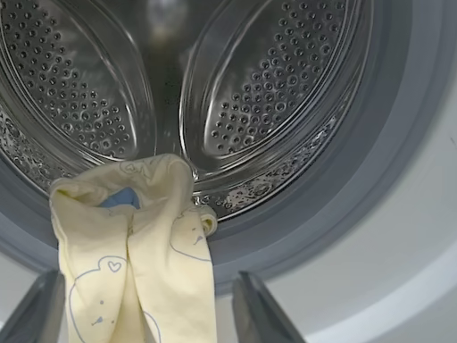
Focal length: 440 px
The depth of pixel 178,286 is 0.309 m.
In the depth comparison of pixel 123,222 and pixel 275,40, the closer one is pixel 123,222.
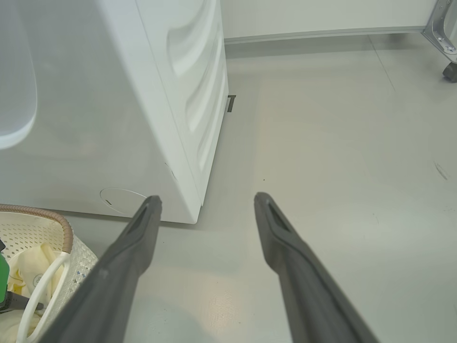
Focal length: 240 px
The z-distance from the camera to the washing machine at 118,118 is 0.240 m.
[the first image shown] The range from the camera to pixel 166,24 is 0.570 m.
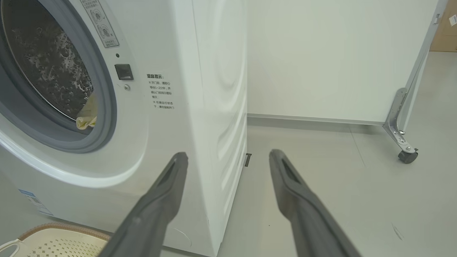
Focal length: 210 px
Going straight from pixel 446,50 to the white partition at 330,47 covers 1.946 m.
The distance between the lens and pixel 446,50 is 1.764 m.
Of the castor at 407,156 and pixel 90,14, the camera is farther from the castor at 407,156.
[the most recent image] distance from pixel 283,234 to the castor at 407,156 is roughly 0.574 m
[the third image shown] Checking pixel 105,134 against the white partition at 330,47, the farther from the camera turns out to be the white partition at 330,47.
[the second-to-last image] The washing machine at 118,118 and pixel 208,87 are 0.251 m apart.
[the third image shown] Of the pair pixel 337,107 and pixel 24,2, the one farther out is pixel 337,107.
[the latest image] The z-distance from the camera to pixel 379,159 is 0.781 m.
